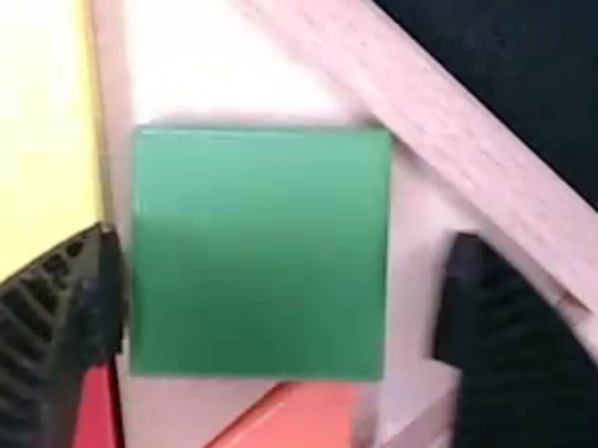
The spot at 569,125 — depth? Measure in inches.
5.4
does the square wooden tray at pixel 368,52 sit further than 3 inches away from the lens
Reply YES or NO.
YES
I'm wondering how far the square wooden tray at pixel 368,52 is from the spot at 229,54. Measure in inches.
0.8
